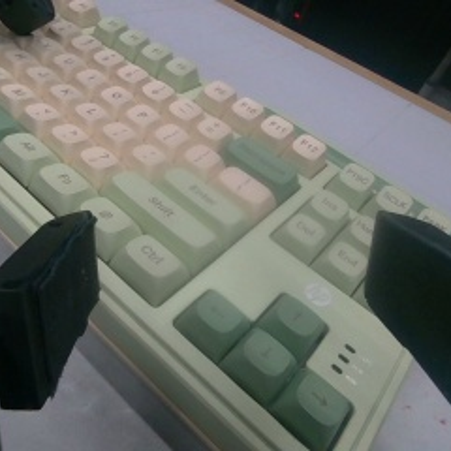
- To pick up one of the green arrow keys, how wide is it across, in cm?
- ~1.7 centimetres.
